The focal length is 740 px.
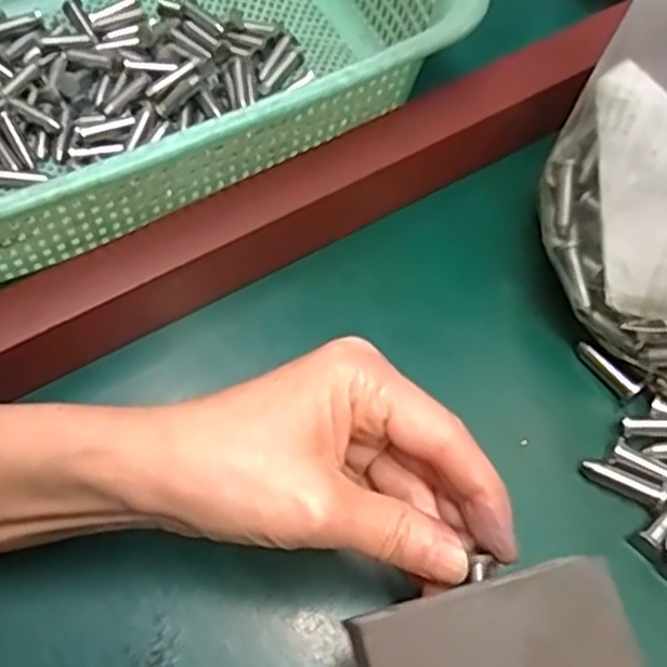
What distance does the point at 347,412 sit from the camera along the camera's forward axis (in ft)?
0.728

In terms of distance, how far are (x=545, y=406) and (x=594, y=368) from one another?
0.027 metres

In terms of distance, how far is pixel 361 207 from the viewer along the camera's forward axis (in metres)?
0.334

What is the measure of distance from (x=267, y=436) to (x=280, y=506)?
2.0 centimetres

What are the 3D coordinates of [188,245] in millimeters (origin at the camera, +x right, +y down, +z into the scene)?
(-59, -36, 297)

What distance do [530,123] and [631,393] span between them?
0.136 m

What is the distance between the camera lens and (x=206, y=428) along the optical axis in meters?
0.219

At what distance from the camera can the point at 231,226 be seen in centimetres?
30.2

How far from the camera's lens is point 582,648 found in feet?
0.639

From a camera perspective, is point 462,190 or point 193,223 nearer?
point 193,223

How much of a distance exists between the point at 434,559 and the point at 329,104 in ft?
0.631

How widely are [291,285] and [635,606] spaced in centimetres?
18.7

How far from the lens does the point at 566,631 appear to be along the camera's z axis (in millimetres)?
196

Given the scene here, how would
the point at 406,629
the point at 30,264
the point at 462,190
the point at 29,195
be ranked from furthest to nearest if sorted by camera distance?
1. the point at 462,190
2. the point at 30,264
3. the point at 29,195
4. the point at 406,629

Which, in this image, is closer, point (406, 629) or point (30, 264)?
point (406, 629)

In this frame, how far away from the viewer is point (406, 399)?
22.4cm

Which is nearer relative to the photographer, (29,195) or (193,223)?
(29,195)

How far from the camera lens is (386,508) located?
0.728ft

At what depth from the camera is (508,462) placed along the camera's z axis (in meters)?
0.301

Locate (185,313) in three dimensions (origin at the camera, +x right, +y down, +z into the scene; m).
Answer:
(-0.066, -0.009, 0.324)

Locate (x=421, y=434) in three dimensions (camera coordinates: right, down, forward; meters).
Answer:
(0.025, 0.030, 0.222)

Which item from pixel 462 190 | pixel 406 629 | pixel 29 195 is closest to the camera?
pixel 406 629

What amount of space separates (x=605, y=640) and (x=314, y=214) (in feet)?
0.631
